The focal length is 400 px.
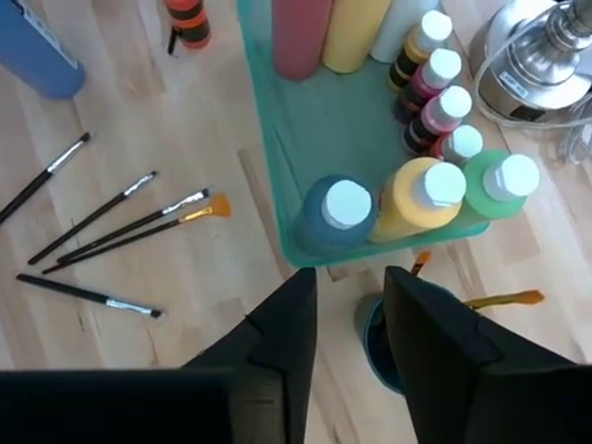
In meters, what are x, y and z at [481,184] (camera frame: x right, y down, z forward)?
(0.125, -0.025, 0.261)

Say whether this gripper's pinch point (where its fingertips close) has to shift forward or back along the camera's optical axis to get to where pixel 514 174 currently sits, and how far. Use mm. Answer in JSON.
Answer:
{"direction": "forward", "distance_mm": 133}

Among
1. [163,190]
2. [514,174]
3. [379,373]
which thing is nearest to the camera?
[514,174]

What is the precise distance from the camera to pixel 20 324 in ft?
1.22

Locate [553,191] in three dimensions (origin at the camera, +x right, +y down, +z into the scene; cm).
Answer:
(28.0, -3.3, 41.4)

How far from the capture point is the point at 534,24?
0.36 m

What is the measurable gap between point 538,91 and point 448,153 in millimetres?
159

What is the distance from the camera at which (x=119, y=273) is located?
1.258 ft

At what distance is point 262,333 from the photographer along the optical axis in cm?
6.8

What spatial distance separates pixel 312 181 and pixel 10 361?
31.8 cm

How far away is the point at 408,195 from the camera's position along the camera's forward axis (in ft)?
0.85

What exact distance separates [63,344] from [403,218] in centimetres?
32.2

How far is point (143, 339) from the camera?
1.237ft

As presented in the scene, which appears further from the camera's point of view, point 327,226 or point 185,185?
point 185,185

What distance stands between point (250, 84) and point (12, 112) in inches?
9.01

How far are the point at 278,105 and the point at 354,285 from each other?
0.20m

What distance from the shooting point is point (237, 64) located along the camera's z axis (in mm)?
415

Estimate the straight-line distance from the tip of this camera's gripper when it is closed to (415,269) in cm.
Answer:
29.9

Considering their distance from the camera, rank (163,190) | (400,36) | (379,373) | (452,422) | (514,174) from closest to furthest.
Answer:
(452,422)
(514,174)
(379,373)
(400,36)
(163,190)

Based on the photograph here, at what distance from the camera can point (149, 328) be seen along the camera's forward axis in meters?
0.38

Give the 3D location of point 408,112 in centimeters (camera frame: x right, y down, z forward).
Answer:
(11.1, -10.7, 38.3)

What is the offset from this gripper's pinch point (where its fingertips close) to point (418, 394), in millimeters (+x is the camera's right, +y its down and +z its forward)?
(8, 18, -28)

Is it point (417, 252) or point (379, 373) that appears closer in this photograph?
point (379, 373)

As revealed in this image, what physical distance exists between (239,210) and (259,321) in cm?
32.8

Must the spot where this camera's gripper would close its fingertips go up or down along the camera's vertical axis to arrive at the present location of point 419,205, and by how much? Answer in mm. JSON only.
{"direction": "up", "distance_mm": 28}

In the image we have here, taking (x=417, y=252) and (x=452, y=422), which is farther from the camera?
(x=417, y=252)

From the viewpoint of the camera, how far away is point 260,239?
1.291 feet
